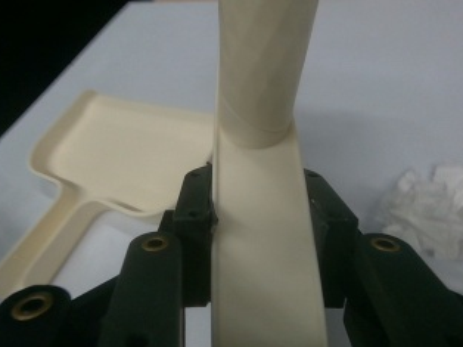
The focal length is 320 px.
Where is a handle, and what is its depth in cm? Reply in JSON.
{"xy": [31, 263], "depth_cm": 20.4}
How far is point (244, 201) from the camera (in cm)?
8.8
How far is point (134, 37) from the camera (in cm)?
37.6
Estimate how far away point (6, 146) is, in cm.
33.6
